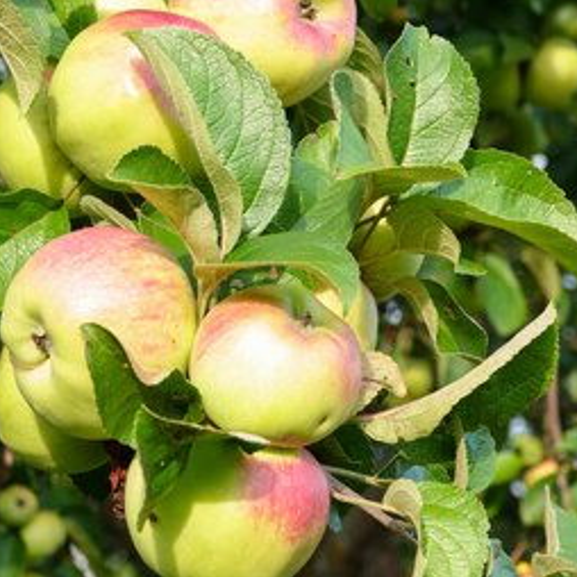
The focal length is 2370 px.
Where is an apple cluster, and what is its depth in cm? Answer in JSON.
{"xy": [155, 298], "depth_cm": 80.3}
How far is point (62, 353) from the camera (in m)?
0.804
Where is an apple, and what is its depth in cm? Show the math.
Position in the image: (98, 298)
Opposite edges: (19, 387), (166, 251)
Size in pixels = sqrt((166 - 19)^2 + (387 - 251)^2) = 200 px
Actual size ≈ 6.9 cm
Depth = focal length * actual size / size in pixels = 2370 * 6.9 / 200 = 81.8 cm
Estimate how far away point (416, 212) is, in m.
0.877
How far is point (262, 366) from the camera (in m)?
0.780
